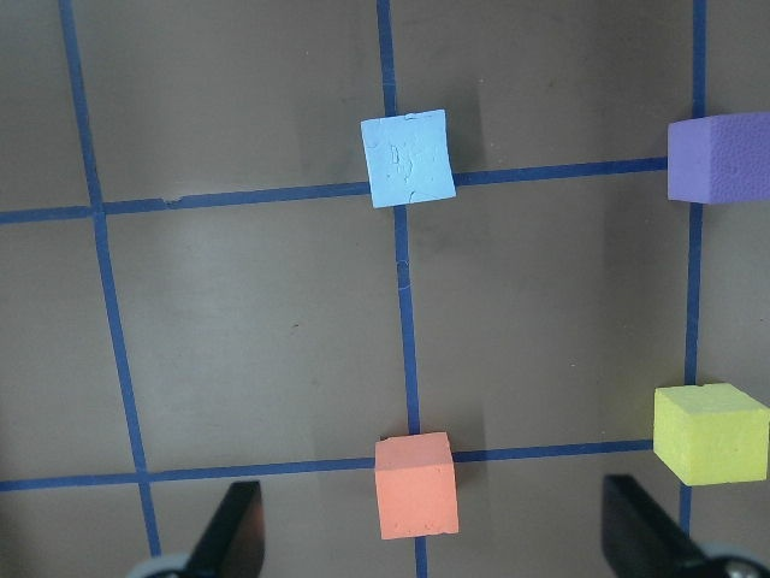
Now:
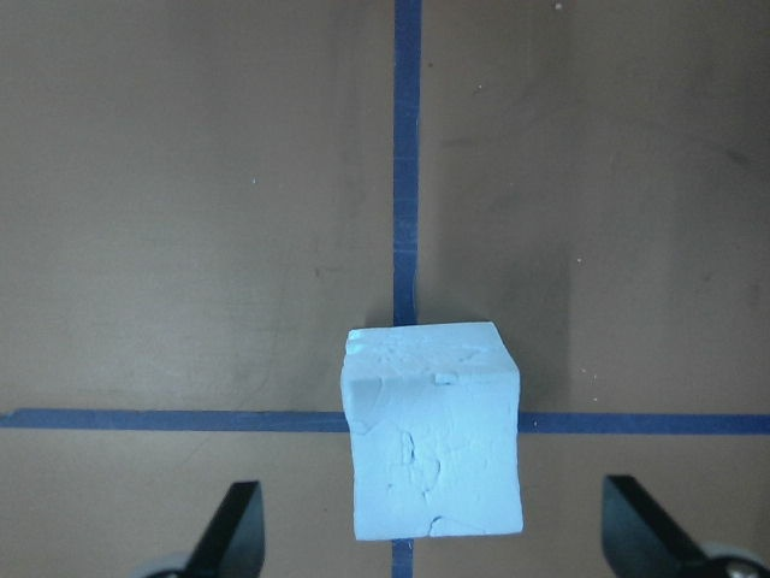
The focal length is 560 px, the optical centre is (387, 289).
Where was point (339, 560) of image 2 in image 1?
[367, 276]
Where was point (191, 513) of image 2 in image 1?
[281, 253]
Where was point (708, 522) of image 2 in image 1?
[575, 232]
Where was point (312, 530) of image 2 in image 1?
[350, 258]
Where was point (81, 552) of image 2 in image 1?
[218, 285]
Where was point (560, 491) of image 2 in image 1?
[488, 220]
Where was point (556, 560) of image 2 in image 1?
[491, 265]
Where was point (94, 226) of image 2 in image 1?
[224, 85]
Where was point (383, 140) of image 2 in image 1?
[373, 25]
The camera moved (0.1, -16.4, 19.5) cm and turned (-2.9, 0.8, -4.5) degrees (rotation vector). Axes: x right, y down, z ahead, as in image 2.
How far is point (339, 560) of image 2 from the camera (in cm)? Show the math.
Same point in image 1: (367, 276)
Lens distortion: small
Corrected for the turn = (367, 276) rotated by (2.9, -0.8, 4.5) degrees = (361, 246)
Parallax in y = 246 - 560 = -314 px
Pixels from centre = 246 - 289 = -43 px
Depth = (focal length × move down - pixels from centre × move ahead) / parallax = (560 × (-16.4) - (-43) × 19.5) / (-314) = (-9184 - (-838.5)) / (-314) = -8345.5 / (-314) = 26.6 cm
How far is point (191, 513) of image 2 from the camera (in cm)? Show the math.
Same point in image 1: (281, 253)
Lens distortion: small
Corrected for the turn = (281, 253) rotated by (2.9, -0.8, 4.5) degrees = (277, 216)
Parallax in y = 216 - 513 = -297 px
Pixels from centre = 216 - 289 = -73 px
Depth = (focal length × move down - pixels from centre × move ahead) / parallax = (560 × (-16.4) - (-73) × 19.5) / (-297) = (-9184 - (-1423.5)) / (-297) = -7760.5 / (-297) = 26.1 cm
